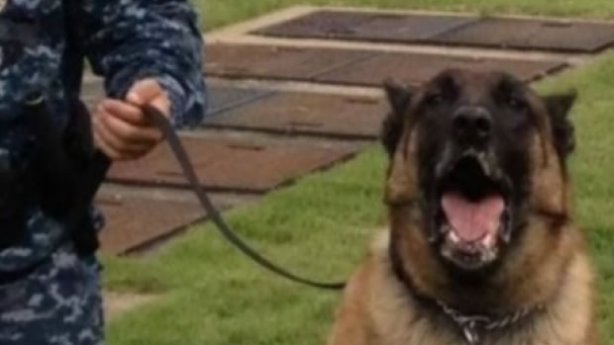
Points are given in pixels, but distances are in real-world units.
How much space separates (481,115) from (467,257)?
31 centimetres

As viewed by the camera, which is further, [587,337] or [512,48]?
[512,48]

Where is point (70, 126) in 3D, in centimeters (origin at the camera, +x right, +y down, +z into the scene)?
(-41, -8, 502)

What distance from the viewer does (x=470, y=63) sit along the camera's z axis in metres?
13.7

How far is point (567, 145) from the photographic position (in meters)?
5.93

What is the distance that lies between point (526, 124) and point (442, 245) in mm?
298

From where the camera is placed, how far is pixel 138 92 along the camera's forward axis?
15.7ft

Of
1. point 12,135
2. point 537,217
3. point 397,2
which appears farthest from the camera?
point 397,2

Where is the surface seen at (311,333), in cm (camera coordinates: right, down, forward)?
(1, 49, 874)

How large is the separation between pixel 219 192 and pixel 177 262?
49.1 inches

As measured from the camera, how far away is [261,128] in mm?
12288

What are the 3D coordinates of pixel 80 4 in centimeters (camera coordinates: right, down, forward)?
(-40, -29, 504)

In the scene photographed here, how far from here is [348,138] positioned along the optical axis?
1200 cm

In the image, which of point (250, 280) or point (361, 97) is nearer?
point (250, 280)

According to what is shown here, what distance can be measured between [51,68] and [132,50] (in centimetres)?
14

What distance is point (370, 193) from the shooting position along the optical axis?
10725mm

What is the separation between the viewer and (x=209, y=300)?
9154mm

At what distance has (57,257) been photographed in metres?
5.05

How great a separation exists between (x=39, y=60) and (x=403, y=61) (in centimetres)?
898

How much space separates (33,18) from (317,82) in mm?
8501

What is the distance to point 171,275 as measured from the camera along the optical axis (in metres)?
9.48

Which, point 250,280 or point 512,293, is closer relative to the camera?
point 512,293

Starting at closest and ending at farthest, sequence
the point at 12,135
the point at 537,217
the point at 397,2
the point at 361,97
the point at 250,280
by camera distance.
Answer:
the point at 12,135 < the point at 537,217 < the point at 250,280 < the point at 361,97 < the point at 397,2
